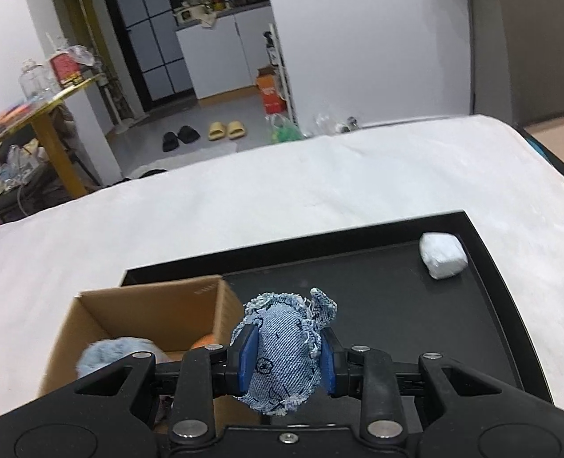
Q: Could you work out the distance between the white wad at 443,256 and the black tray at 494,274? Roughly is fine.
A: 5 centimetres
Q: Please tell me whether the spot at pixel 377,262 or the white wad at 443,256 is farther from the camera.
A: The spot at pixel 377,262, by depth.
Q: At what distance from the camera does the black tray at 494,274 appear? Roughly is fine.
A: Around 27 centimetres.
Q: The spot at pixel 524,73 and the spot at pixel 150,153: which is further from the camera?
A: It's the spot at pixel 150,153.
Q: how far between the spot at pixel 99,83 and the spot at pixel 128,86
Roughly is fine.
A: Around 36 centimetres.
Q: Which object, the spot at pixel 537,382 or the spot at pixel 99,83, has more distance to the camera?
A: That's the spot at pixel 99,83.
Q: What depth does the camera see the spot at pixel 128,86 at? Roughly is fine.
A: Estimated at 282 centimetres.
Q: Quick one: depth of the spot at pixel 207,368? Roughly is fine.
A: Roughly 8 centimetres from the viewpoint.
